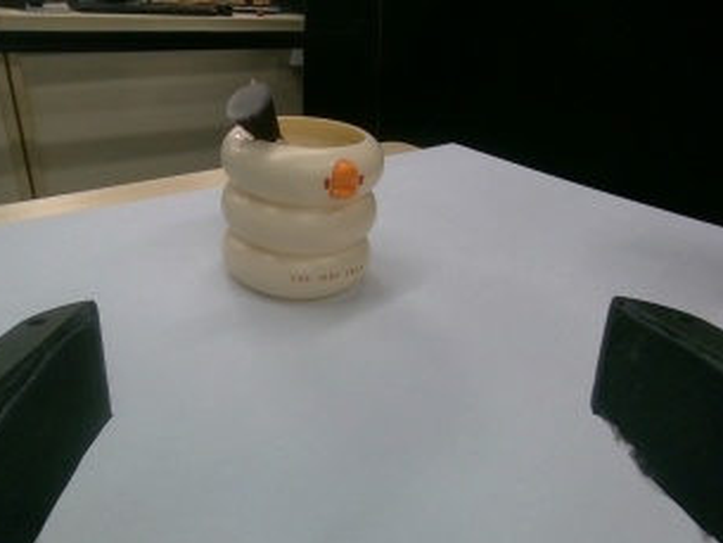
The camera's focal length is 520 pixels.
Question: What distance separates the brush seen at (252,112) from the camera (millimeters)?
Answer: 282 mm

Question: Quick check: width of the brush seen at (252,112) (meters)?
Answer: 0.023 m

